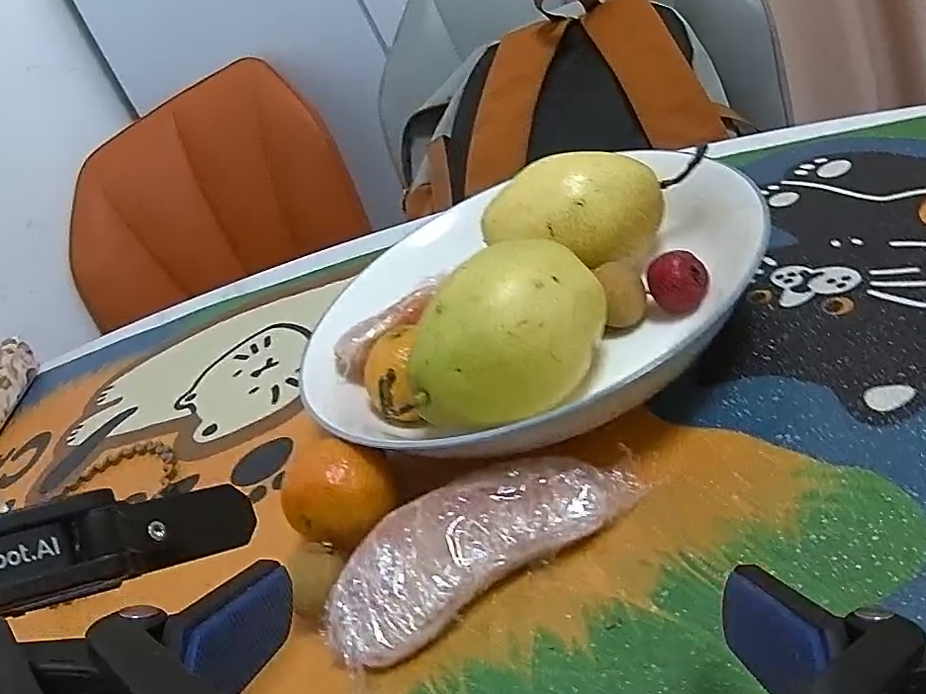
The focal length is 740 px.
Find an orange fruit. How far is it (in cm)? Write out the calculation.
Pixel: (336, 492)
Endpoints: (323, 543), (354, 447)
Size in pixels = sqrt((354 - 323)**2 + (543 - 447)**2) = 101 px
Physical size ~ 3.6 cm
Depth = focal length * physical size / size in pixels = 740 * 3.6 / 101 = 26.4 cm
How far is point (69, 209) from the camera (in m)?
1.02
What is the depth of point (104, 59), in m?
1.09
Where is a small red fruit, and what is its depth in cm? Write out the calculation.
Pixel: (678, 278)
Endpoints: (677, 250), (677, 314)
Size in pixels = 314 - 250 = 64 px
Physical size ~ 2.5 cm
Depth = focal length * physical size / size in pixels = 740 * 2.5 / 64 = 28.9 cm
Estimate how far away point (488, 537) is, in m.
0.23
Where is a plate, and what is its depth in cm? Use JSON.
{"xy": [716, 216], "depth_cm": 29.6}
